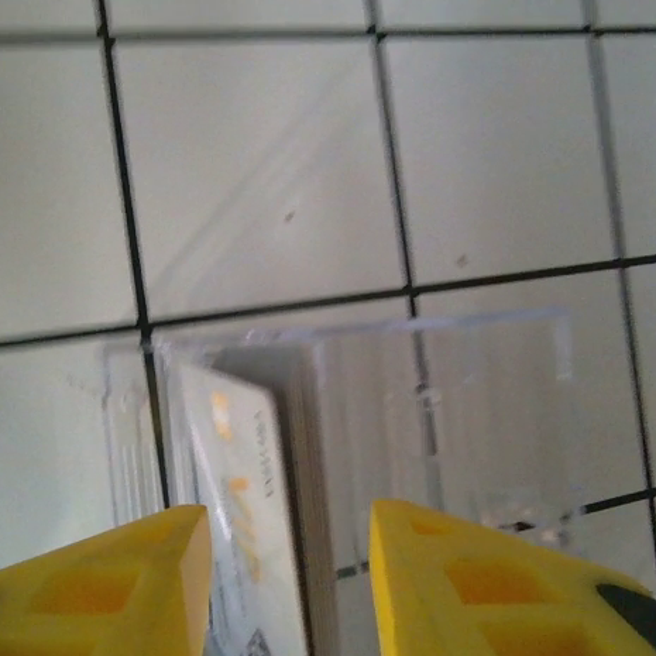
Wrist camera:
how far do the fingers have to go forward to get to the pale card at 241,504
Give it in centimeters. Approximately 3.5 centimeters.
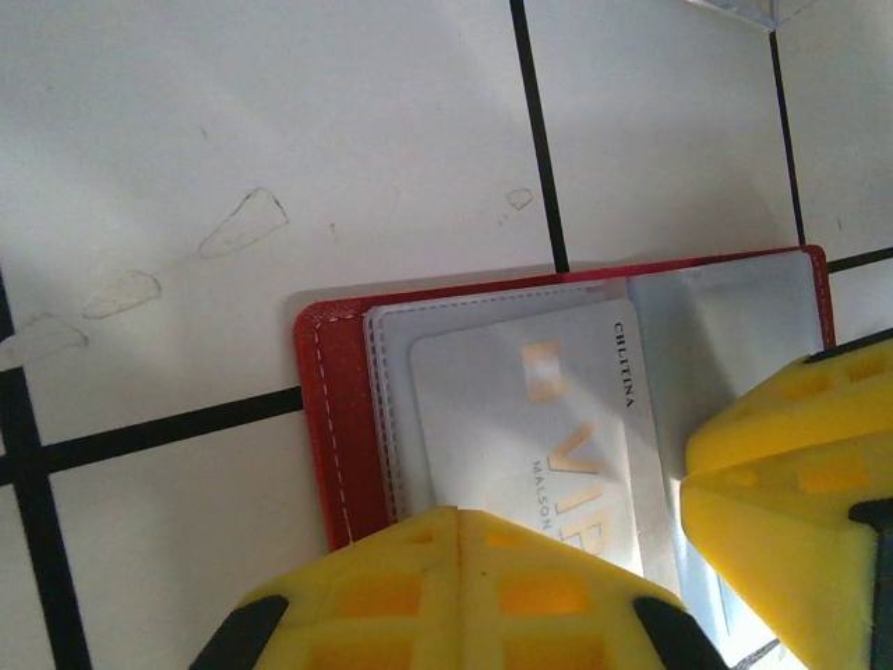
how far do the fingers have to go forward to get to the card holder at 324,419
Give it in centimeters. Approximately 0.6 centimeters.
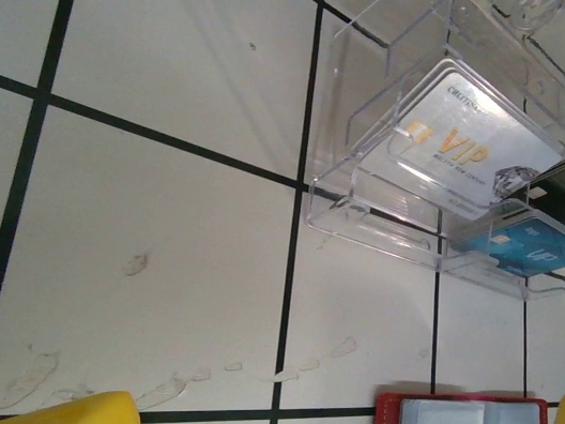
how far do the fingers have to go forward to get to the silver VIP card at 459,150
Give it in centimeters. Approximately 11.9 centimeters.
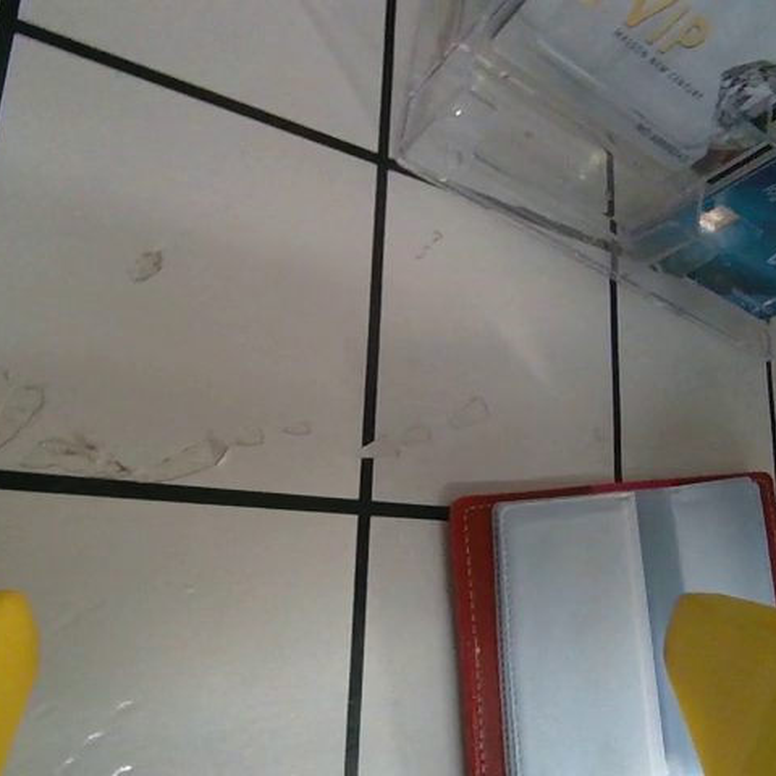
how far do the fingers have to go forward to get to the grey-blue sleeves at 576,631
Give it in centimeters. Approximately 6.4 centimeters.
